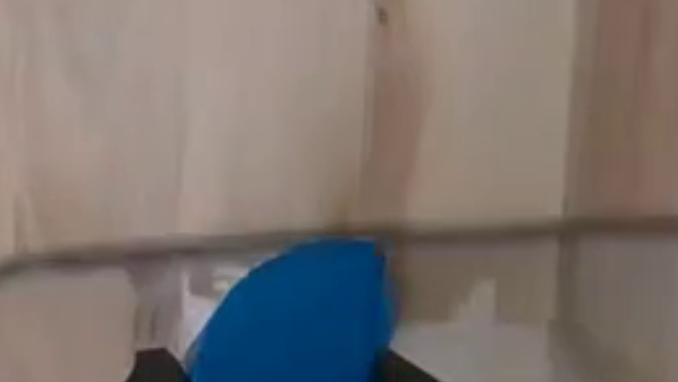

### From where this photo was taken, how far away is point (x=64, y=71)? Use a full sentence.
From the viewpoint of this photo, point (x=64, y=71) is 21.9 cm away.

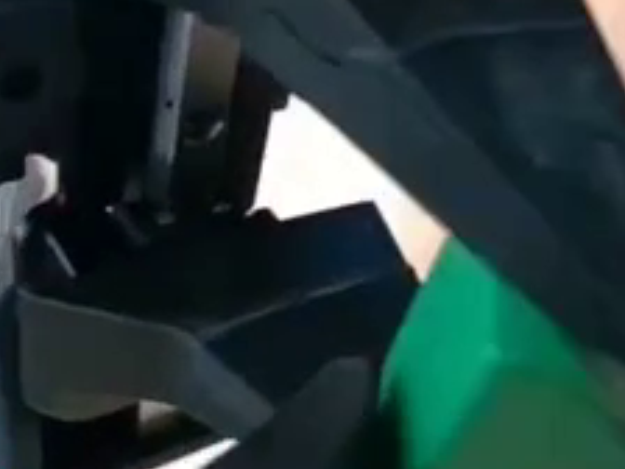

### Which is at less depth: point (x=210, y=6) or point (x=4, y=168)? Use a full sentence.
The nearer to the camera, of point (x=210, y=6) and point (x=4, y=168), is point (x=210, y=6).

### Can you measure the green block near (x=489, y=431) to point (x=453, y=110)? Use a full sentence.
The distance separating the green block near (x=489, y=431) and point (x=453, y=110) is roughly 2.8 cm.

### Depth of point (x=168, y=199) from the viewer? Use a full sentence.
From the lens, point (x=168, y=199) is about 14.4 cm away.

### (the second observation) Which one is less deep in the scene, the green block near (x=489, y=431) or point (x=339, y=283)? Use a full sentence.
Comparing how far the green block near (x=489, y=431) and point (x=339, y=283) are from the camera, the nearer is the green block near (x=489, y=431).

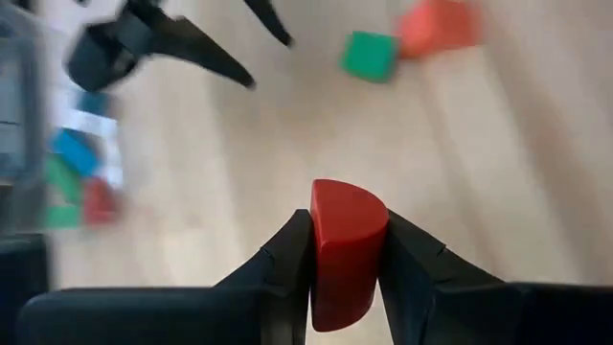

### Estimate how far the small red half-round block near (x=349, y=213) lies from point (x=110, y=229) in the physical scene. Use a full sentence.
Point (x=110, y=229) and the small red half-round block near (x=349, y=213) are 37.1 cm apart.

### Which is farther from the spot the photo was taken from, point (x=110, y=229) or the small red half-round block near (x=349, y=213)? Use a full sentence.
Of the two, point (x=110, y=229) and the small red half-round block near (x=349, y=213), the farther is point (x=110, y=229).

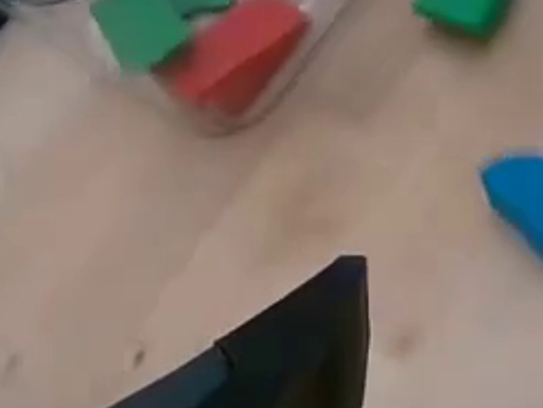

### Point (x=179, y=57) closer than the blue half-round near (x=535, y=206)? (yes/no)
no

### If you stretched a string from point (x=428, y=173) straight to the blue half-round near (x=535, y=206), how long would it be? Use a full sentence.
Point (x=428, y=173) and the blue half-round near (x=535, y=206) sit about 5.6 cm from each other.

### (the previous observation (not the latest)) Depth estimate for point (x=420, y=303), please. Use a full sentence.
The camera is separated from point (x=420, y=303) by 6.4 cm.

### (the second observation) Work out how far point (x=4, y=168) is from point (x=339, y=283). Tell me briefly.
Straight-line distance, point (x=4, y=168) to point (x=339, y=283): 5.4 cm.

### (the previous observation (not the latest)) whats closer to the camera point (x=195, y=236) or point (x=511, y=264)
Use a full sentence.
When point (x=195, y=236) and point (x=511, y=264) are compared by distance to the camera, the closer is point (x=511, y=264).

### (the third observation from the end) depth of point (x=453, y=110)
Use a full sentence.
The estimated depth of point (x=453, y=110) from the camera is 7.8 cm.

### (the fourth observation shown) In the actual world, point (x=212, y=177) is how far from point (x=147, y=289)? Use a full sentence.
The real-world distance between point (x=212, y=177) and point (x=147, y=289) is approximately 4.9 cm.

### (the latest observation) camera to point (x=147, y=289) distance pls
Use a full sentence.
The distance between the camera and point (x=147, y=289) comes out to 28.7 cm.

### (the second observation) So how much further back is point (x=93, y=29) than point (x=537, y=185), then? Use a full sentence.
The difference in camera distance, point (x=93, y=29) minus point (x=537, y=185), is 5.3 cm.

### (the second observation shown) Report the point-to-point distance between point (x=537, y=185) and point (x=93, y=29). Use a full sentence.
The straight-line distance between point (x=537, y=185) and point (x=93, y=29) is 7.6 cm.

